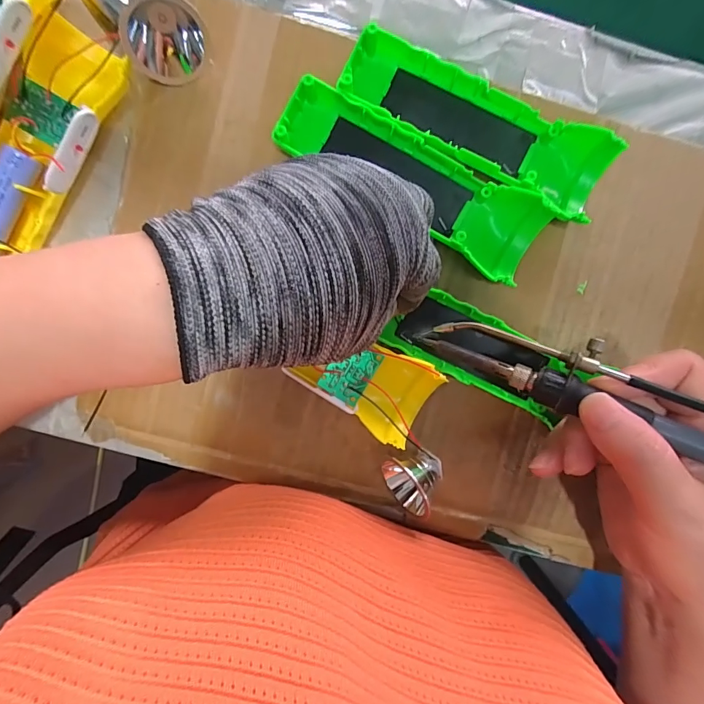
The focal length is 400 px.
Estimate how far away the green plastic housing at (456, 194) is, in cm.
23.6
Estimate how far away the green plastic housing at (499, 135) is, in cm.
23.7
